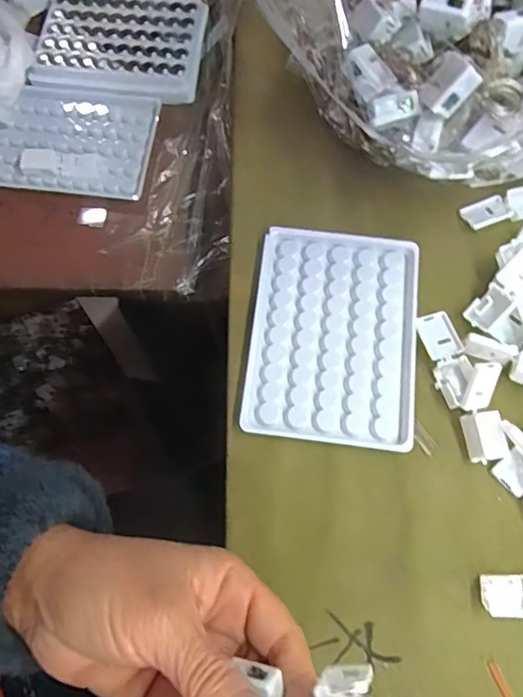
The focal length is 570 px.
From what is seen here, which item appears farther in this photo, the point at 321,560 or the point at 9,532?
the point at 321,560

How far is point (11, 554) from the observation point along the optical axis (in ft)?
0.769

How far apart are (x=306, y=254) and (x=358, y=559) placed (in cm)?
17.7

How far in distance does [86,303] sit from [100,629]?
0.398 m

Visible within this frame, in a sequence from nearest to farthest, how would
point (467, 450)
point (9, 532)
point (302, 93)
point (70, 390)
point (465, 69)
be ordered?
point (9, 532)
point (465, 69)
point (467, 450)
point (302, 93)
point (70, 390)

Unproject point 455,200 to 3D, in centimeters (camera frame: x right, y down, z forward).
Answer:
(12.4, -9.4, 36.2)

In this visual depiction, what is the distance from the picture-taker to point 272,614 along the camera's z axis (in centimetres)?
24.5

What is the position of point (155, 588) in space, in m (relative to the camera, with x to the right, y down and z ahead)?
(-0.043, 0.098, 0.231)

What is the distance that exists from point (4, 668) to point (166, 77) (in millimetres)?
388

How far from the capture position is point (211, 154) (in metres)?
0.414

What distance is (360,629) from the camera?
28.2 centimetres

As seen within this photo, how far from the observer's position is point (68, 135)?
1.385ft

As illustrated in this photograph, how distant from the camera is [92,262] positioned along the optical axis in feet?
1.305

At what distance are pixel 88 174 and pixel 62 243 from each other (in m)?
0.055

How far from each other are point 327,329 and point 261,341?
3.9 centimetres

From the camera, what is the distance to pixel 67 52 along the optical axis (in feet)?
1.417

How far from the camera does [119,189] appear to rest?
40.9cm

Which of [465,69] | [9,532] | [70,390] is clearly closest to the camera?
[9,532]

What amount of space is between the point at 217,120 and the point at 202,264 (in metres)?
0.114

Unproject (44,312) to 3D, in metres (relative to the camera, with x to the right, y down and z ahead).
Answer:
(-0.396, -0.065, 1.027)

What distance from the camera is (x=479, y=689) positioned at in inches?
10.79

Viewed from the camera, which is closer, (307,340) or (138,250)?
(307,340)

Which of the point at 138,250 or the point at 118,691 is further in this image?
the point at 138,250
